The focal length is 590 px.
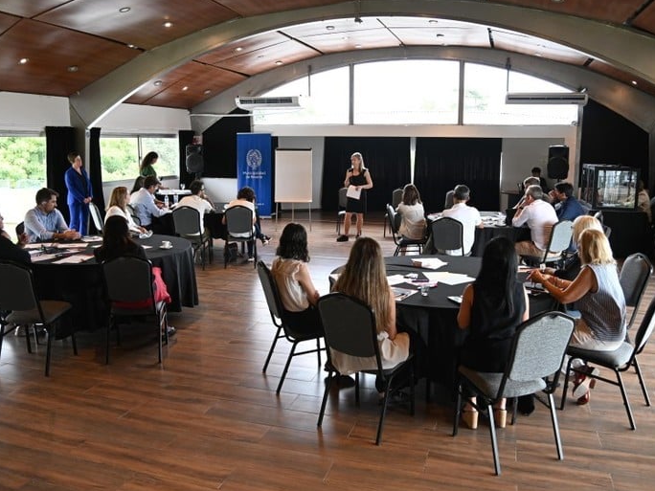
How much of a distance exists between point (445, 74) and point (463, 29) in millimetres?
2844

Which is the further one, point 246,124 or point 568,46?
point 246,124

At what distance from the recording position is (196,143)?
14834mm

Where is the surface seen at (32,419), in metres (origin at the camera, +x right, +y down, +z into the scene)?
(-1.87, 1.10, 3.78)

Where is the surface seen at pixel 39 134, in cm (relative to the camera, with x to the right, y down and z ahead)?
(-491, -190, 1013)

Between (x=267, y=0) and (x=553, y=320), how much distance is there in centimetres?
665

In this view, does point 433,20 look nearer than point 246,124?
Yes

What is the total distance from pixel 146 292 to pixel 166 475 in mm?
1753

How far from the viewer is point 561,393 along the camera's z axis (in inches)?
163

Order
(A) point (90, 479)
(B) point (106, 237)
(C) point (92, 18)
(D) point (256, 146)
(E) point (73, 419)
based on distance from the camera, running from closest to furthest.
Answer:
1. (A) point (90, 479)
2. (E) point (73, 419)
3. (B) point (106, 237)
4. (C) point (92, 18)
5. (D) point (256, 146)

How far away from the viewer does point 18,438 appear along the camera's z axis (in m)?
3.54

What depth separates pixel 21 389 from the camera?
167 inches

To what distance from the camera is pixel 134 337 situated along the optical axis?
536cm

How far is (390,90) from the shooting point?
13.6 meters

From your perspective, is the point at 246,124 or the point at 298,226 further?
the point at 246,124

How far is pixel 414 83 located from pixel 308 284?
10443 mm

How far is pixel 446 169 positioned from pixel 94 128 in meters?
8.15

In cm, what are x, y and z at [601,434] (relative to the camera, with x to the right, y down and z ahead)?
(165, 113, 356)

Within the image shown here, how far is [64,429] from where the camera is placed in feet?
12.0

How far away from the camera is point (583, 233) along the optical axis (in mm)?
3627

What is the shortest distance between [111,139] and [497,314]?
11224 millimetres

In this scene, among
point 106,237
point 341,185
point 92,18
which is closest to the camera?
point 106,237

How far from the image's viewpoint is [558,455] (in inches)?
130
